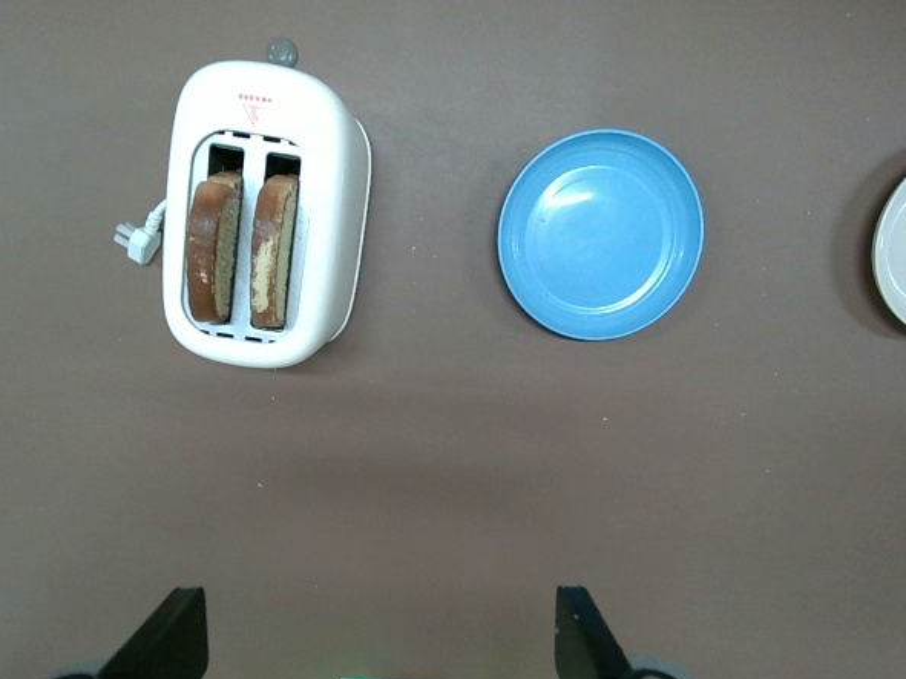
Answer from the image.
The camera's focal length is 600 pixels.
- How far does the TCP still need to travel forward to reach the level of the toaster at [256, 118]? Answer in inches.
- Close to 10.7 inches.
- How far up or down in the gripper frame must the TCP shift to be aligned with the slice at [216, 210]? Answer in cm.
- Move the gripper 15.0 centimetres up.
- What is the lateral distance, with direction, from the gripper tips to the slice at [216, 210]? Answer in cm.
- It comes to 12.4 centimetres left.
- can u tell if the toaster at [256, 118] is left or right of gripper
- Left.
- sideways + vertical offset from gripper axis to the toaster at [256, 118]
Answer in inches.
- Go 4.2 inches left and 8.6 inches up.
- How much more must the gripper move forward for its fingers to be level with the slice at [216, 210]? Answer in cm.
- 23.9 centimetres forward.
